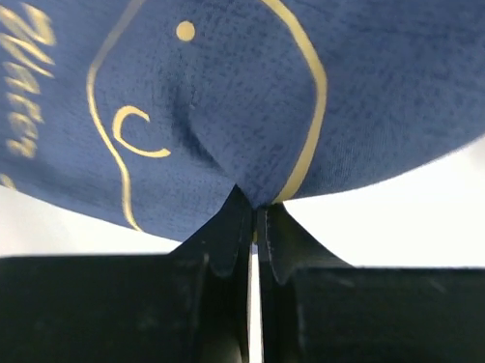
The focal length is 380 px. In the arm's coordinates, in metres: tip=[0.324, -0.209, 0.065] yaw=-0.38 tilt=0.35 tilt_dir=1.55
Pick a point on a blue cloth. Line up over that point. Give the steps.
Blue cloth: at (142, 63)
Where the gripper would land: (267, 136)
Error right in the picture ≈ -0.052 m
Error up in the picture ≈ 0.039 m
Picture right, in the arm's axes = (cos(yaw), sin(yaw)) = (cos(-0.38), sin(-0.38)) = (0.929, -0.371)
Picture up, in the arm's axes = (-sin(yaw), cos(yaw)) = (0.371, 0.929)
Move = error right × picture right + error up × picture up = -0.052 × (0.929, -0.371) + 0.039 × (0.371, 0.929) = (-0.034, 0.056) m
Target = tip + move = (0.324, -0.209) + (-0.034, 0.056) = (0.290, -0.153) m
Length of the move = √((-0.034)² + 0.056²) = 0.066 m
Lined up before moving (within 0.02 m)? 0.066 ≥ 0.02, so no
